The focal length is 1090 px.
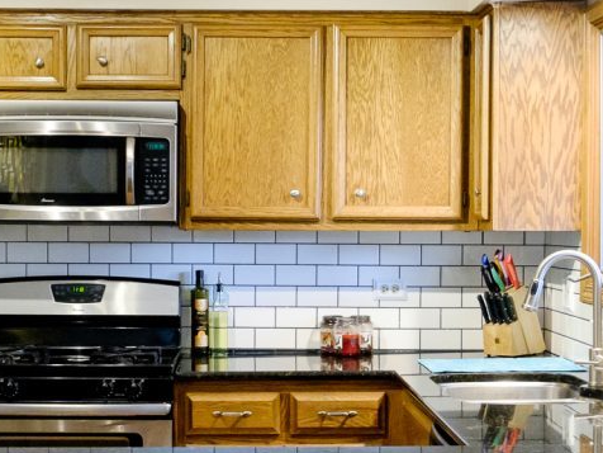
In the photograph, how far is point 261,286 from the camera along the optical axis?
4199 mm

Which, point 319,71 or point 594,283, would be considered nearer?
point 594,283

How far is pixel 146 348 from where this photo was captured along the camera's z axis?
4.04 metres

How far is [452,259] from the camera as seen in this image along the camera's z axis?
4.23m

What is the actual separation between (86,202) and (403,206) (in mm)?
1108

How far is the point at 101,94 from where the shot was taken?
3.82 metres

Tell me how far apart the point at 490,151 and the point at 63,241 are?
164 cm

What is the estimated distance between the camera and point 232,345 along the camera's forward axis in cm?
420

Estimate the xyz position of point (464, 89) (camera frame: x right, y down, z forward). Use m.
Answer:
(0.57, -0.48, 3.87)

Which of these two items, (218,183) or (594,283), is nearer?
(594,283)

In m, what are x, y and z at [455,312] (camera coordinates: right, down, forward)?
(0.60, 0.33, 4.23)

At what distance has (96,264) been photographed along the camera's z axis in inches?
164

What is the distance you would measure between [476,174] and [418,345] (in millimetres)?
777

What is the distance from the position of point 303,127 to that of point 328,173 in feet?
0.60

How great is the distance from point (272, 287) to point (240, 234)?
9.6 inches

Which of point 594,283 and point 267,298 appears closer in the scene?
point 594,283

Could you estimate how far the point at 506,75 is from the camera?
3.73 meters

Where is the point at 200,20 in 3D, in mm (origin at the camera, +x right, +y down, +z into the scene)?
(-354, -719, 3834)

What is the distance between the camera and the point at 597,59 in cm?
367

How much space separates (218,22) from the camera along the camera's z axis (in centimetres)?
384

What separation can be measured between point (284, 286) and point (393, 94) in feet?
2.85
